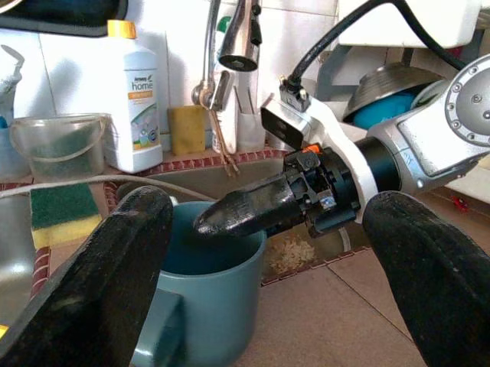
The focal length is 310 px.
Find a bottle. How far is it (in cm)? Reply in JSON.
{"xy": [132, 147], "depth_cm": 47.8}
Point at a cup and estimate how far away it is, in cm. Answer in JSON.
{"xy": [200, 324], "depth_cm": 17.4}
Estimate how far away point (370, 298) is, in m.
0.270
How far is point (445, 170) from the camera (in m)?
0.200
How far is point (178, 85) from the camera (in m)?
0.575
